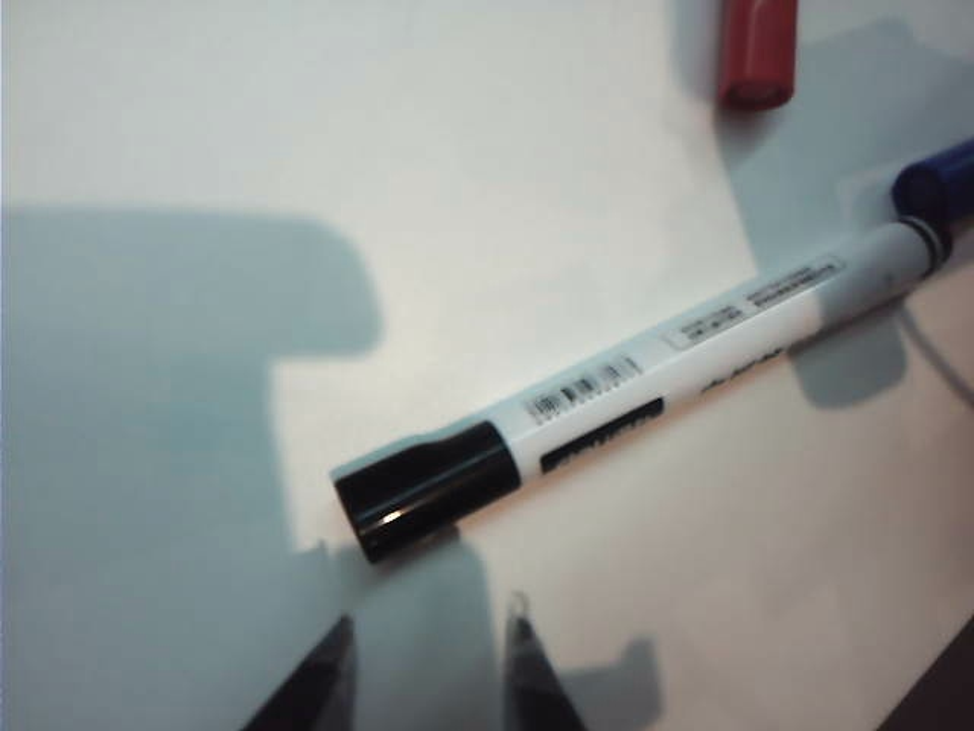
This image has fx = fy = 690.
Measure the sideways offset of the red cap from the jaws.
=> 62 millimeters right.
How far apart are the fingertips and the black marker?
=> Roughly 59 millimeters.
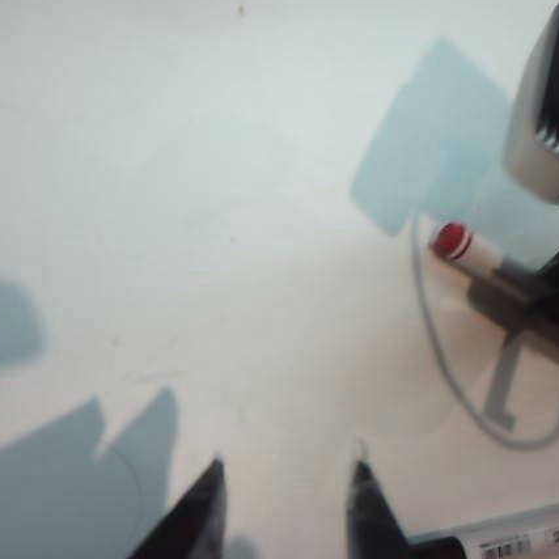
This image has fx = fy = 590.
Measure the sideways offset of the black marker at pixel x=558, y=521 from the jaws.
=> 95 millimeters right.
